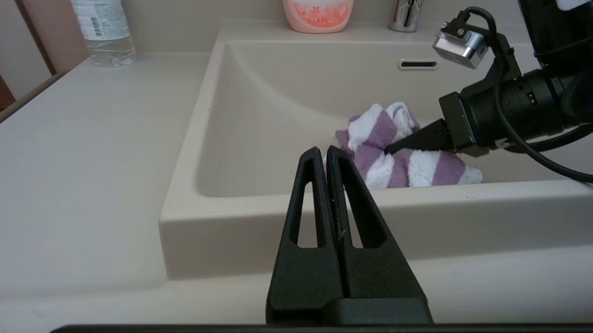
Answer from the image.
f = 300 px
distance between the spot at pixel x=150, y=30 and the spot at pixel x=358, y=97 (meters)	0.358
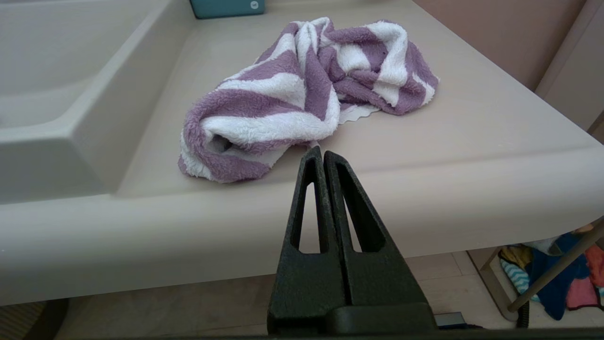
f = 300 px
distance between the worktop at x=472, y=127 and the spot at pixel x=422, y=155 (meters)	0.061
